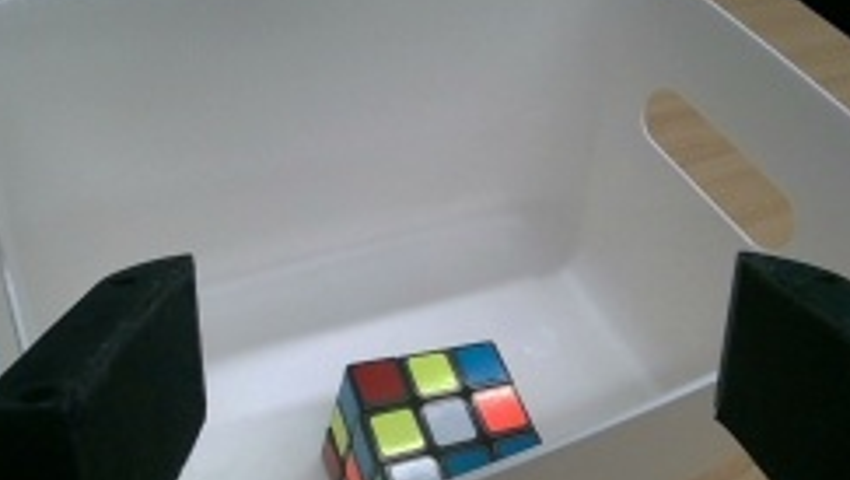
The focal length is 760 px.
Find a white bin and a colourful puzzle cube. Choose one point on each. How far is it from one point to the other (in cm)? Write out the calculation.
White bin: pixel (344, 124), depth: about 30.7 cm
Colourful puzzle cube: pixel (431, 418), depth: about 24.3 cm
Offset in the image plane: about 11.0 cm
Depth offset = 30.7 - 24.3 = 6.4 cm
Distance = sqrt(offset in the image plane^2 + depth offset^2) = sqrt(11.0^2 + 6.4^2) = 12.7 cm
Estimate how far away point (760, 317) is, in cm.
9.1
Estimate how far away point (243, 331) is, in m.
0.324
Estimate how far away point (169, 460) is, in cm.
8.9
